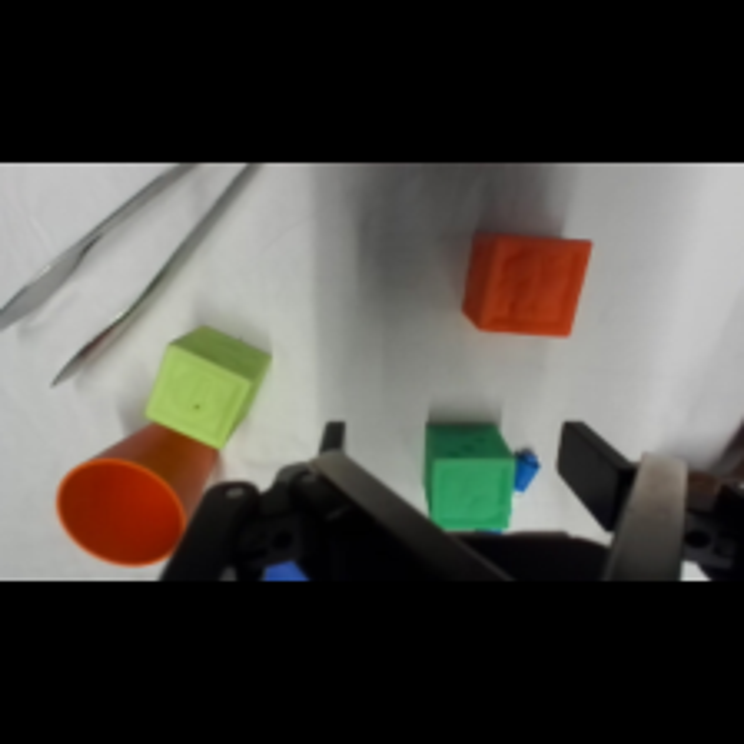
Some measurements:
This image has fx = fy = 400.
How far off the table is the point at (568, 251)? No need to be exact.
0.05 metres
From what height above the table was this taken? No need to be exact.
0.28 metres
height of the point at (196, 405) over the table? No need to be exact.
0.05 metres
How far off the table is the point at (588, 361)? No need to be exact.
0.00 metres
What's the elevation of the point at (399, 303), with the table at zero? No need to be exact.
0.00 metres
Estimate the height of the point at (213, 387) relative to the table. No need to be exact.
0.05 metres
